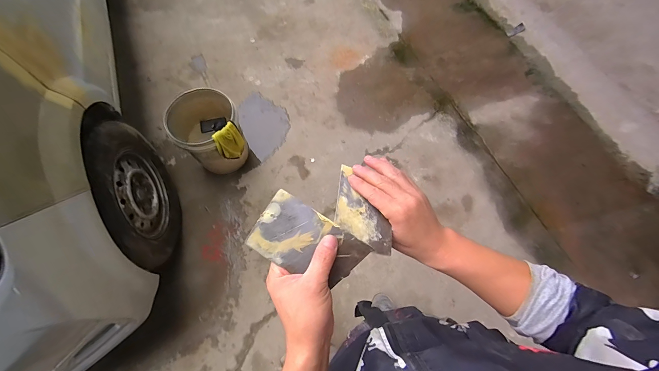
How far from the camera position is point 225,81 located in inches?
68.44

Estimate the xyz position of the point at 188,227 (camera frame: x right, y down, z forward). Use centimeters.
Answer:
(-70.3, 20.8, 140.3)

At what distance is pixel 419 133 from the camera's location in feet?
5.41

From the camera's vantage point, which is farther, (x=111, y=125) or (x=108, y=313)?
(x=111, y=125)

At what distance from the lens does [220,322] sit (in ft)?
4.14

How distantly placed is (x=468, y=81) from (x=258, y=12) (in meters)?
1.46

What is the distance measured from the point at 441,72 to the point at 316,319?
190.4 cm

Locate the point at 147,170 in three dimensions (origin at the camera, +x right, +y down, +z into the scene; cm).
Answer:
(-81.0, -6.8, 125.1)

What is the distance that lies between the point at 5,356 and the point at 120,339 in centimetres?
26.7

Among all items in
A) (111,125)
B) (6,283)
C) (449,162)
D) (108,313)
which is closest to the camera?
(6,283)

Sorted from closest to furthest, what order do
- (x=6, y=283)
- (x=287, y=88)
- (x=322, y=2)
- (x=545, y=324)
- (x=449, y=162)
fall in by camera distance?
(x=545, y=324)
(x=6, y=283)
(x=449, y=162)
(x=287, y=88)
(x=322, y=2)

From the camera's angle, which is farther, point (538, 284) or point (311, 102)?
point (311, 102)

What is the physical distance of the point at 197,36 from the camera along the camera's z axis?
6.061 ft

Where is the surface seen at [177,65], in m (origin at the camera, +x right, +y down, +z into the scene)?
(-0.943, -0.744, 1.750)

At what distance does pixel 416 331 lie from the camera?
35.1cm

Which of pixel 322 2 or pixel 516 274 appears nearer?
pixel 516 274

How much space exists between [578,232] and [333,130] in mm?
1374

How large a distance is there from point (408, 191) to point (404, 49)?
1802 mm

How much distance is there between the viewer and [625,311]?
0.945ft

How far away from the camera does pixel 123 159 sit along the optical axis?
3.643 feet

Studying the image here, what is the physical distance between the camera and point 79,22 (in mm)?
1036

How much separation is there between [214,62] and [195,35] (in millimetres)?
271

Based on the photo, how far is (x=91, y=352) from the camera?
85.9 cm
